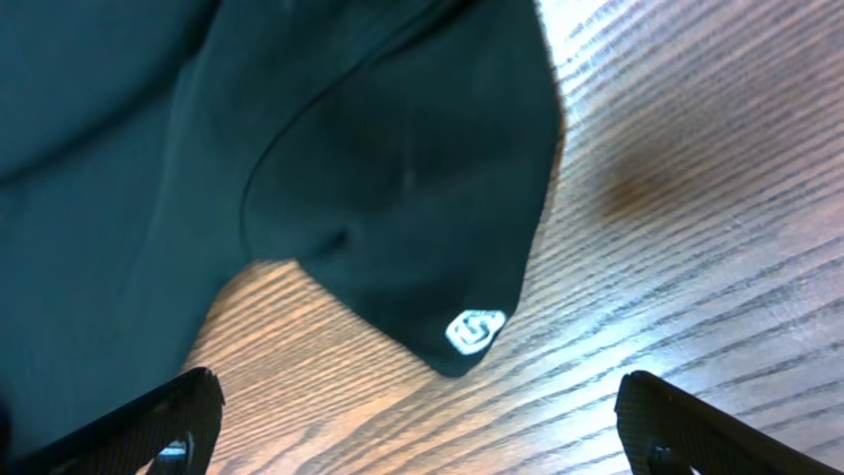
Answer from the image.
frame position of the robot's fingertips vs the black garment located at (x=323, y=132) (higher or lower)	lower
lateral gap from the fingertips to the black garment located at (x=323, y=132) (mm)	36 left
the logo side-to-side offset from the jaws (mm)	22 right
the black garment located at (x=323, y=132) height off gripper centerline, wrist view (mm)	40 up
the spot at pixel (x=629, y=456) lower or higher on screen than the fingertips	lower
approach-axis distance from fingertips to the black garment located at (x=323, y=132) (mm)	89
